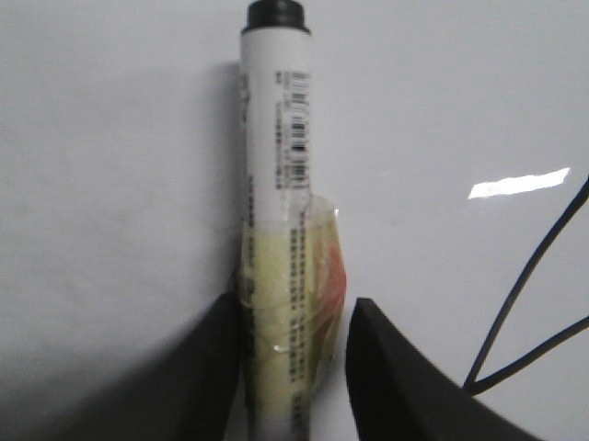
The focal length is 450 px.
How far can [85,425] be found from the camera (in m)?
0.06

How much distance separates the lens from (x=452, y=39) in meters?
0.12

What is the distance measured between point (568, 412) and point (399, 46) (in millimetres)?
129

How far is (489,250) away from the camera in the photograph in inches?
5.09

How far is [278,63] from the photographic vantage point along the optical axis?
89mm

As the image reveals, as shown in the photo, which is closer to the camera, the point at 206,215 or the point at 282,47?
the point at 282,47

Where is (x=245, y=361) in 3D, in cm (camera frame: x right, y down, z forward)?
(-1.1, 3.7, 10.5)

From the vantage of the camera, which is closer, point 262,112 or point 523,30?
point 262,112

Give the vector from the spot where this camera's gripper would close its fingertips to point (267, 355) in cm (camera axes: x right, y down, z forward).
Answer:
(-0.6, 0.0, -1.7)

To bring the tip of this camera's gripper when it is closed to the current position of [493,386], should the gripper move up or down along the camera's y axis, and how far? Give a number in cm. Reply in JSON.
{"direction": "down", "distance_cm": 2.3}

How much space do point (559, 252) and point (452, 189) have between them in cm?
4.3

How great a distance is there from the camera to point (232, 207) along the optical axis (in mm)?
112

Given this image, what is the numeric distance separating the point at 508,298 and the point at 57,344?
120 millimetres

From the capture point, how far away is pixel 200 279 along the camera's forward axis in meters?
0.11

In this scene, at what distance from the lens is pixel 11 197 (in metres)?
0.10

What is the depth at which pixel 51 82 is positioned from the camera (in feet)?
0.32

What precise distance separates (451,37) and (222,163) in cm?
6.7

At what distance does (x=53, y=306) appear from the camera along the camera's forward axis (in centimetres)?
10.2

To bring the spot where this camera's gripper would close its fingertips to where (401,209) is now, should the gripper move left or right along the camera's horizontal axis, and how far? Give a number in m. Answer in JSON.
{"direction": "right", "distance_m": 0.029}

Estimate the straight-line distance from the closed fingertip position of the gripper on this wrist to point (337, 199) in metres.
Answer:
0.04

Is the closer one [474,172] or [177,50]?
[177,50]

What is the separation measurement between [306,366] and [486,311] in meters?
0.06

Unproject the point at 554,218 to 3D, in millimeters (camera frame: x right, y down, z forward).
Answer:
(77, 5, 136)

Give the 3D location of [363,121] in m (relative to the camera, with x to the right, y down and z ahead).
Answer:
(0.017, -0.020, 0.115)

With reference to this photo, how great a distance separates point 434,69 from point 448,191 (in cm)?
3.2
